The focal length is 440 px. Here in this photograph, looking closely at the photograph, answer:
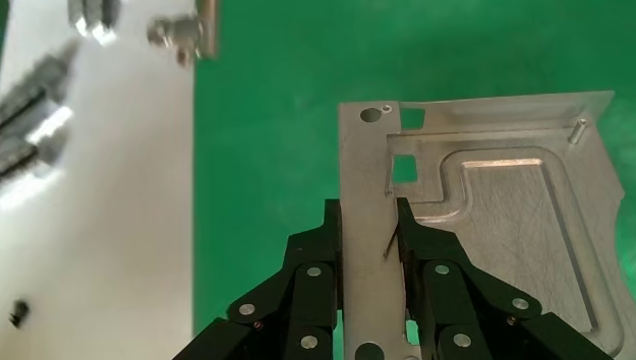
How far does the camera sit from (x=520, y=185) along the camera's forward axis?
0.183 meters

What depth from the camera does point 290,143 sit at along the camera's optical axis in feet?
1.047

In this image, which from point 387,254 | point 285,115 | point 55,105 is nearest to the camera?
point 387,254

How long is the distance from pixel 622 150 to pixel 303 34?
8.98 inches

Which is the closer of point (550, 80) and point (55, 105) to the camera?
point (550, 80)

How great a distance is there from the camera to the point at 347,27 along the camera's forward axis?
330 millimetres

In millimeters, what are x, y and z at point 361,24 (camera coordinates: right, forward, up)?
(32, 326, 112)

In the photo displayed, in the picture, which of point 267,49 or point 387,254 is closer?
point 387,254

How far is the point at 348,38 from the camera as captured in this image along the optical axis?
0.327 metres

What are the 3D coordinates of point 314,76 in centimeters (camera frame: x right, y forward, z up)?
(-0.2, 32.8, 7.5)

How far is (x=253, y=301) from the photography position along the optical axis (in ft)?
0.364

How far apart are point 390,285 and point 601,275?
8.3 centimetres

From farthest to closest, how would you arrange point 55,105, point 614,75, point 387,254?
point 55,105, point 614,75, point 387,254

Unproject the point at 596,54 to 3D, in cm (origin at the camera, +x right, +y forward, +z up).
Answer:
(16.2, 25.2, 7.3)

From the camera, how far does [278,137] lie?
0.325m

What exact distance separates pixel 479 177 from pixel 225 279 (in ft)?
0.624

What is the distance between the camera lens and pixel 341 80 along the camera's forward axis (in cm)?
31.8

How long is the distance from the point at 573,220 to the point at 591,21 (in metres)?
0.153

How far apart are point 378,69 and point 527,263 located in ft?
0.605

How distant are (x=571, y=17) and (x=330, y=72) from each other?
6.18 inches

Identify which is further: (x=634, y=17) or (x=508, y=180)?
(x=634, y=17)

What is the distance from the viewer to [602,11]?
25.8 centimetres

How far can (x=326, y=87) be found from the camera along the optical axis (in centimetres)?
32.1
